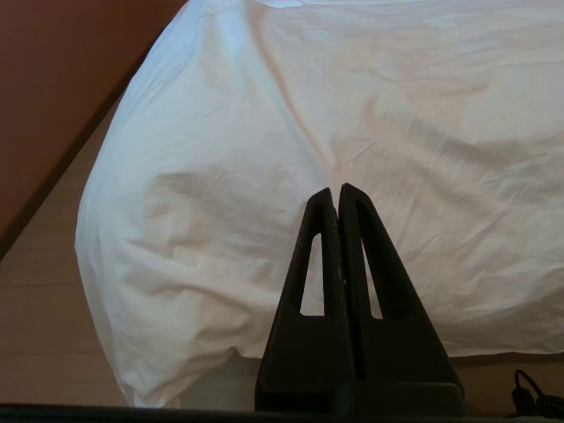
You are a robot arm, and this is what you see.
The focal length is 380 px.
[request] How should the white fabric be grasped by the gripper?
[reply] Gently, by pinching a fold
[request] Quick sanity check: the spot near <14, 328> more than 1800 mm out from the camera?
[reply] No.
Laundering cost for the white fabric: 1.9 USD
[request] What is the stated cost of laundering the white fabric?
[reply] The stated laundering cost is 1.9 USD.
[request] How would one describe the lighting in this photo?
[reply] Dim and uneven
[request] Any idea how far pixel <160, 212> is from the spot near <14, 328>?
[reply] Somewhere around 825 mm.
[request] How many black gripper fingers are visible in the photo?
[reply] Two black gripper fingers are visible.
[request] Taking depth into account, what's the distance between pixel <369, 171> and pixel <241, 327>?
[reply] It's about 196 mm.
